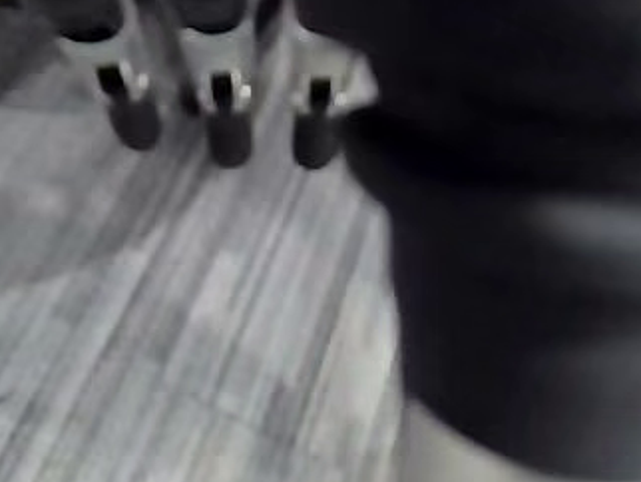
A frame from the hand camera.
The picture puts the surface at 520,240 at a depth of 66 millimeters.
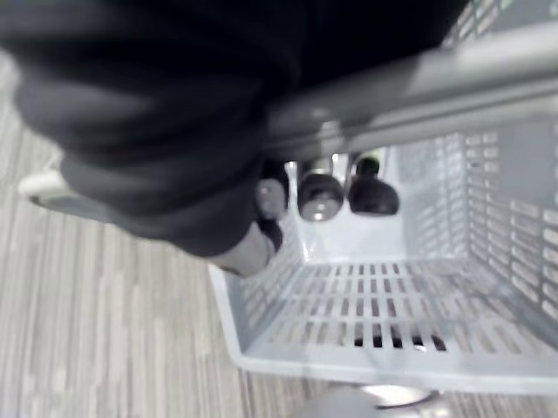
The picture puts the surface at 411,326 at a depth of 251 millimeters.
